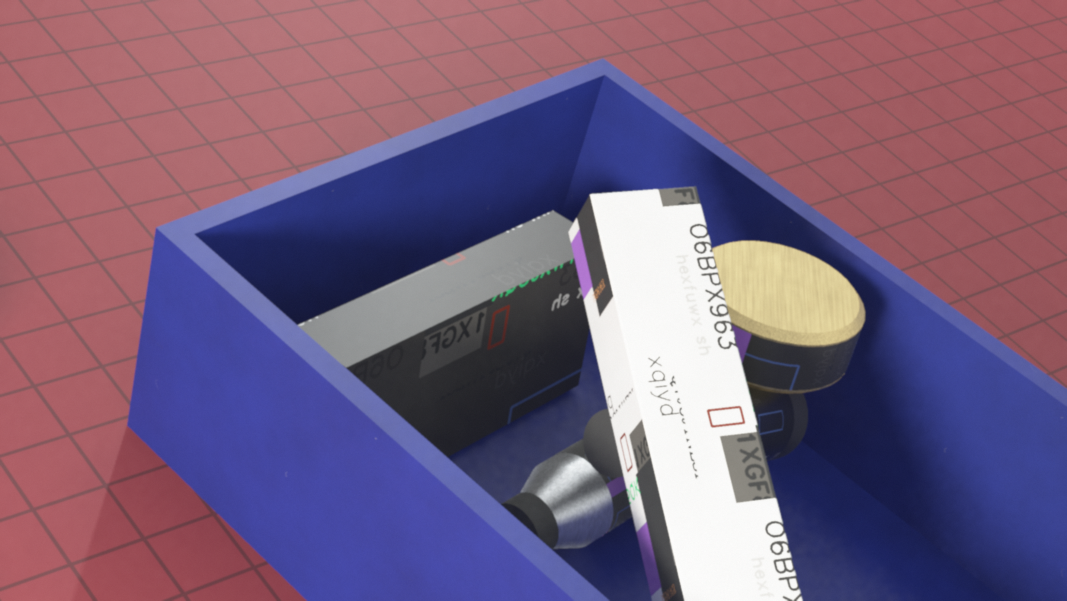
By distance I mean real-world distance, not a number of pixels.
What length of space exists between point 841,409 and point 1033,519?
0.372 ft

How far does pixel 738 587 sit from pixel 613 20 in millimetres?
629

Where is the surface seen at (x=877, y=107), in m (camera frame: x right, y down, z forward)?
(0.235, -0.132, 1.293)

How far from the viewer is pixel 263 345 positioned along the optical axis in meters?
0.795

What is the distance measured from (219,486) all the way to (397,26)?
0.456 m

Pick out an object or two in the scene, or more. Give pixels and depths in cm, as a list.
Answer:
- box (469,335): 88.1 cm

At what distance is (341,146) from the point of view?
1.109m

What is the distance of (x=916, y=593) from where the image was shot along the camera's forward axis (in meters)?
0.930

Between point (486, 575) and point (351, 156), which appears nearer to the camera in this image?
point (486, 575)

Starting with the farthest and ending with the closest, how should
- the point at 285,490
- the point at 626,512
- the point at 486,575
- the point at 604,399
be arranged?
the point at 604,399, the point at 626,512, the point at 285,490, the point at 486,575

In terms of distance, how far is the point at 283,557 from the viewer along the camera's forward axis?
2.753ft

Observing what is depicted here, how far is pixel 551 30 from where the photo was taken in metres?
1.268

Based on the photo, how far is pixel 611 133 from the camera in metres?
1.018

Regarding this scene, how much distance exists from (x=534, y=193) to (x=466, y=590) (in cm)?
32.4

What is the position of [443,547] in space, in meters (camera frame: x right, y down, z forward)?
(-0.036, 0.099, 0.756)

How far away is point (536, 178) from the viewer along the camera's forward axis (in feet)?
3.347

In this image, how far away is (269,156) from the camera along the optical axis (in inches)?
42.66

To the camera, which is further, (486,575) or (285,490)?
(285,490)
